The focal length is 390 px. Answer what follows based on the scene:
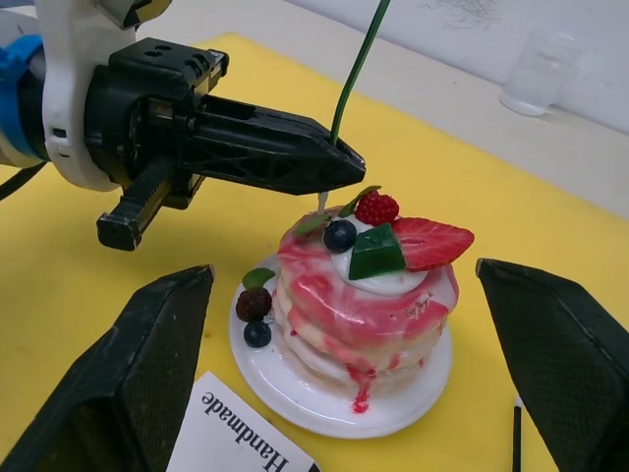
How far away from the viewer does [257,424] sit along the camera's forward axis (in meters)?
0.176

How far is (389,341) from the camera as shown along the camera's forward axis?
0.510 feet

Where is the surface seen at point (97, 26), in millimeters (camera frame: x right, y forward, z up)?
(-77, 136, 75)

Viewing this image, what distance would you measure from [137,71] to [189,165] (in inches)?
1.51

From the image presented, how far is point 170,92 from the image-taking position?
0.452ft

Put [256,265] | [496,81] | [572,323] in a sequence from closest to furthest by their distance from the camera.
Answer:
[572,323] → [256,265] → [496,81]

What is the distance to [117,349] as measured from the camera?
0.062 meters

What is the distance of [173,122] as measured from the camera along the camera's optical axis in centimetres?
14.5

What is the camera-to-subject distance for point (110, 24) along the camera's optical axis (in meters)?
0.141

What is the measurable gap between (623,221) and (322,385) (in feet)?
1.195

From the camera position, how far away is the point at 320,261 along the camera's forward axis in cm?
16.6

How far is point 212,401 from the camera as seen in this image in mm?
181

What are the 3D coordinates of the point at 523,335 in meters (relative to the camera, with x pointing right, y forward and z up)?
(0.046, 0.083, -0.022)

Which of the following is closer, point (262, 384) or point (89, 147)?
point (89, 147)

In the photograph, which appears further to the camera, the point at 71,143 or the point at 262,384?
the point at 262,384

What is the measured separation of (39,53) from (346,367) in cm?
17.6

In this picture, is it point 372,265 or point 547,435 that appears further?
point 372,265

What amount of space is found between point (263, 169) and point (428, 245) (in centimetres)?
7.6

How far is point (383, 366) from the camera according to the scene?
16.4cm

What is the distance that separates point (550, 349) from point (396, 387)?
0.396ft

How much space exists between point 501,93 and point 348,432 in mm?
572

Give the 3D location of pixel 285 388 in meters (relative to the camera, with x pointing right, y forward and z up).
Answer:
(-0.013, 0.184, -0.073)

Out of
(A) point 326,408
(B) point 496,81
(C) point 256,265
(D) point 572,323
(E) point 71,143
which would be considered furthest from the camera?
(B) point 496,81
